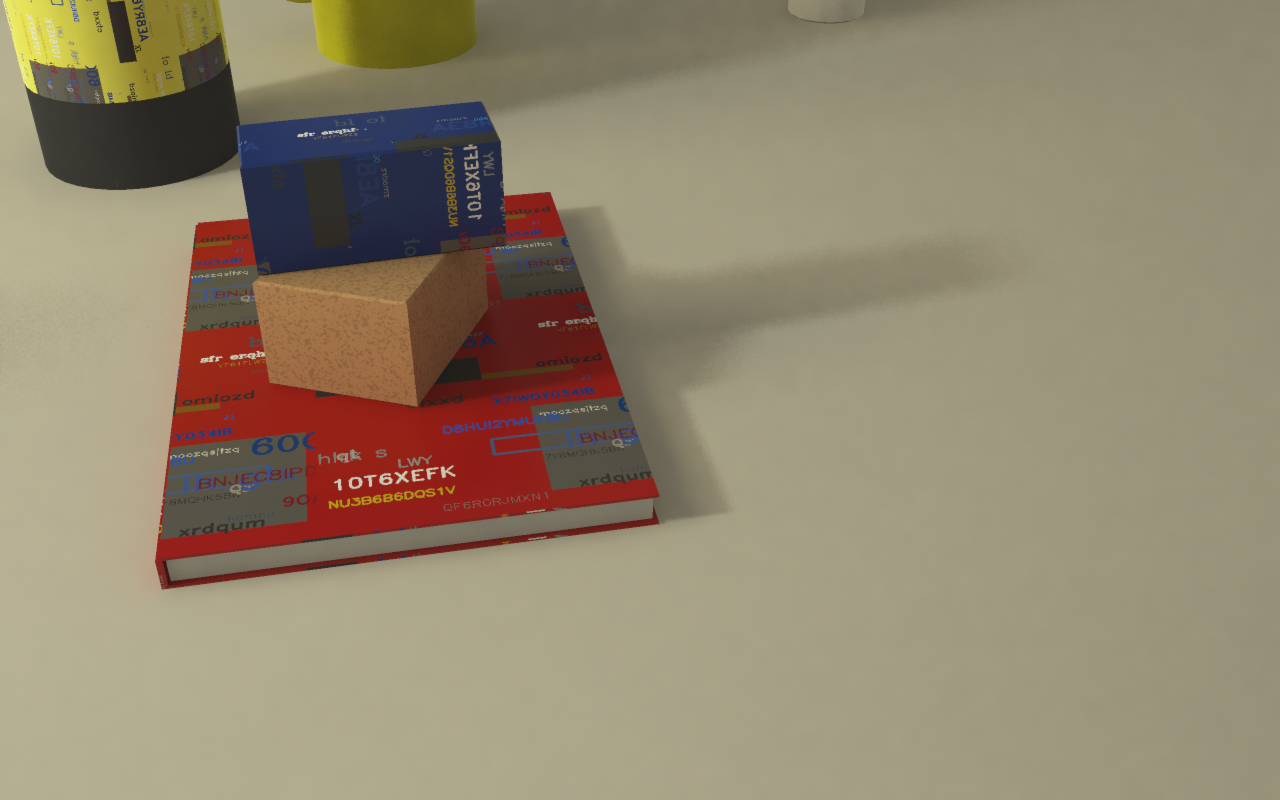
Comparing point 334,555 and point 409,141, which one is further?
point 409,141

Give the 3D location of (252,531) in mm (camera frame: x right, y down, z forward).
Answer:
(-111, 38, 396)

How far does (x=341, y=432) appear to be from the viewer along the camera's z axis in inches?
17.18

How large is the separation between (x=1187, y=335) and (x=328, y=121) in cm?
31.5

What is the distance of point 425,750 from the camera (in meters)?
0.343

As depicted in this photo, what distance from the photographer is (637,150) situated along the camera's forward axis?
644 mm

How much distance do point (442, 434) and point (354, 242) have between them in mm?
68

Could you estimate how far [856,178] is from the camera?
62.0 cm

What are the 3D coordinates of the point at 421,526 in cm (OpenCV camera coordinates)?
(-6.3, 3.6, 39.9)

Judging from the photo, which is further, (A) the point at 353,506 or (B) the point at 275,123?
(B) the point at 275,123

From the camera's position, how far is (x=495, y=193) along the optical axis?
0.445 metres

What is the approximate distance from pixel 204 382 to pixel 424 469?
9.3cm

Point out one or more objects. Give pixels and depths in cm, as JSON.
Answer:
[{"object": "book", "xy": [388, 467], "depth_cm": 42.1}]

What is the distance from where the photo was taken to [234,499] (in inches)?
16.06

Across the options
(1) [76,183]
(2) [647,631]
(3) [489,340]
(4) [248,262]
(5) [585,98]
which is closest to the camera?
(2) [647,631]

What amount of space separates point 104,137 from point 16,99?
13.5 centimetres

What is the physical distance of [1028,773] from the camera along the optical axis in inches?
13.30

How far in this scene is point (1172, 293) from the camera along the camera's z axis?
0.534m
